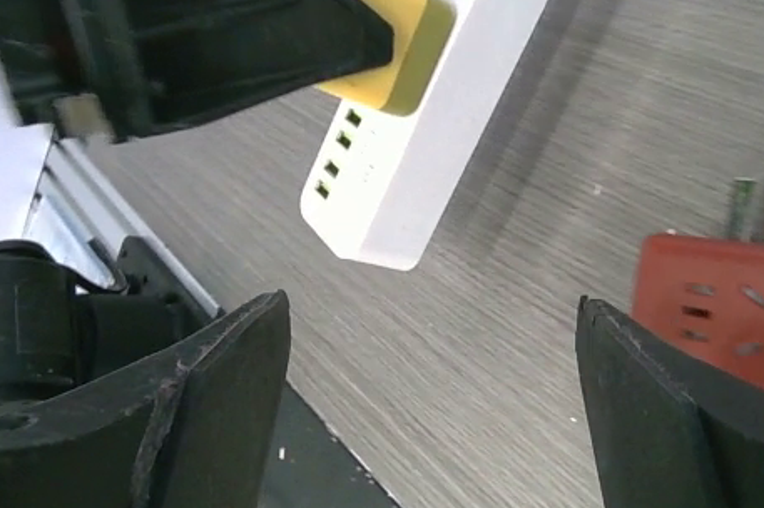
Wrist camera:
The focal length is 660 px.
Input: Which is closer to the gripper's fingertips, the plug or the strip?
Output: the plug
Input: Could you check whether the red cube at (x=748, y=311) is right or left of the gripper in this image?
Output: right
